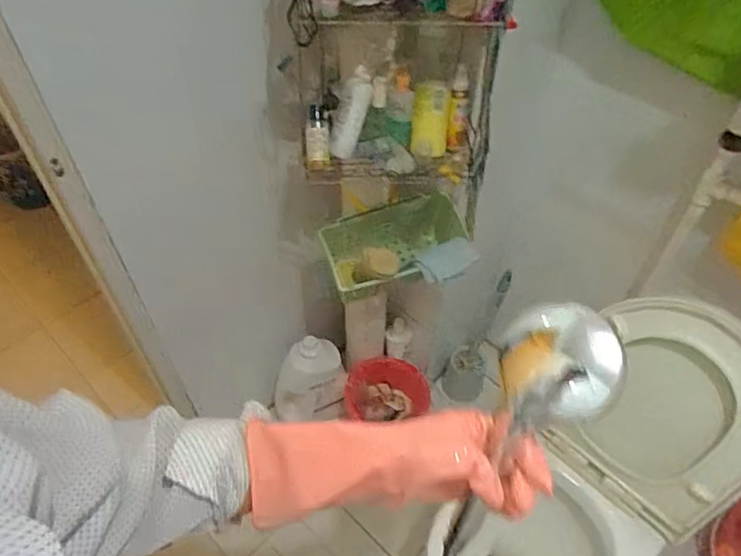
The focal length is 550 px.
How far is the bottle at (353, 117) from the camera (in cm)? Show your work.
Endpoints: (361, 64), (338, 159)
Physical size ≈ 15.7 cm
Apparent size = √((361 - 338)² + (159 - 64)²) = 98 px
Distance = focal length · physical size / apparent size = 550 · 15.7 / 98 = 88.1 cm
